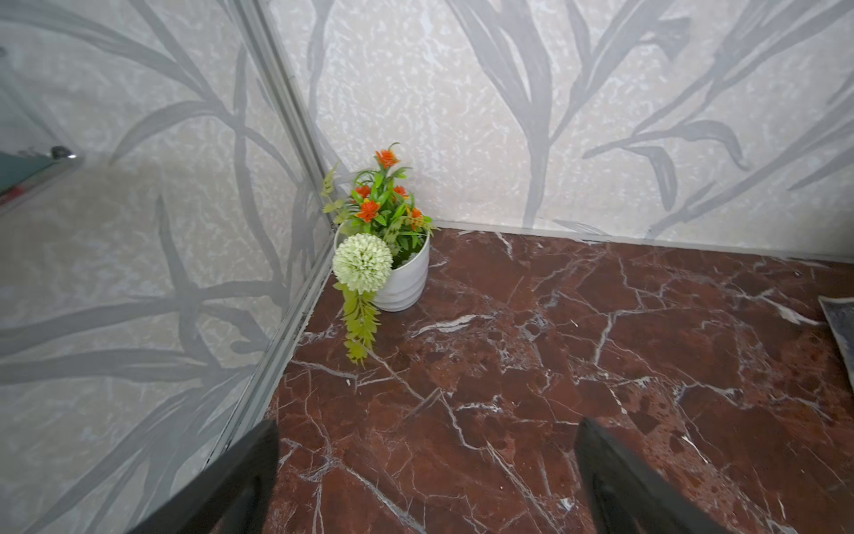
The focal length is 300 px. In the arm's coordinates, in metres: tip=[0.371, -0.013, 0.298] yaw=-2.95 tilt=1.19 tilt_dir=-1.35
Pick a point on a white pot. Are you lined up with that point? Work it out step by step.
White pot: at (401, 290)
Going straight down, the gripper lands at: (443, 510)
Offset right in the picture ≈ -0.046 m
Offset up in the picture ≈ 0.216 m
Picture right, in the arm's axes = (cos(yaw), sin(yaw)) = (cos(-2.95), sin(-2.95)) = (-0.982, -0.190)
Picture up, in the arm's axes = (-sin(yaw), cos(yaw)) = (0.190, -0.982)
Move = offset right · picture right + offset up · picture up = -0.046 · (-0.982, -0.190) + 0.216 · (0.190, -0.982) = (0.086, -0.203) m
New position = tip + move = (0.371, -0.013) + (0.086, -0.203) = (0.457, -0.216) m
Distance to move = √(0.086² + (-0.203)²) = 0.220 m
Lined up (within 0.02 m)? 0.220 ≥ 0.02, so no
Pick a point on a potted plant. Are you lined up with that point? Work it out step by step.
Potted plant: at (380, 260)
Going straight down, the gripper lands at: (443, 510)
Offset right in the picture ≈ -0.057 m
Offset up in the picture ≈ 0.191 m
Picture right, in the arm's axes = (cos(yaw), sin(yaw)) = (cos(-2.95), sin(-2.95)) = (-0.982, -0.190)
Picture up, in the arm's axes = (-sin(yaw), cos(yaw)) = (0.190, -0.982)
Move = offset right · picture right + offset up · picture up = -0.057 · (-0.982, -0.190) + 0.191 · (0.190, -0.982) = (0.092, -0.177) m
New position = tip + move = (0.371, -0.013) + (0.092, -0.177) = (0.463, -0.190) m
Distance to move = √(0.092² + (-0.177)²) = 0.199 m
Lined up (within 0.02 m)? 0.199 ≥ 0.02, so no
